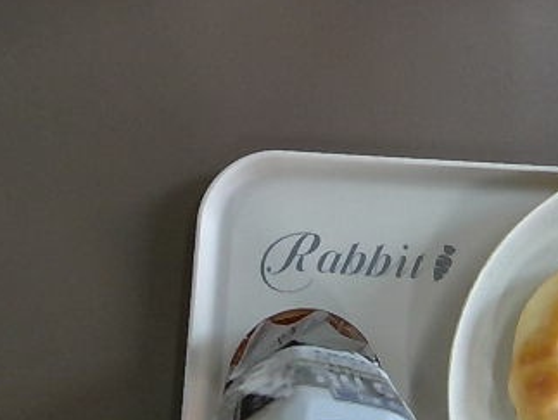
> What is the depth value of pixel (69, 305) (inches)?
Approx. 14.5 inches.
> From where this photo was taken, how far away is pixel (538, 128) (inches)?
Approx. 14.6 inches.
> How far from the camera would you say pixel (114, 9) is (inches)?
Approx. 15.0 inches.
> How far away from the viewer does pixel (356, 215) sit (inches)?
Approx. 14.5 inches.
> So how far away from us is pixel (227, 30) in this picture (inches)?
Approx. 14.9 inches.
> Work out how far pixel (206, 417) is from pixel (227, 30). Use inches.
Approx. 7.0 inches.
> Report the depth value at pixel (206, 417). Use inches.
Approx. 14.1 inches.
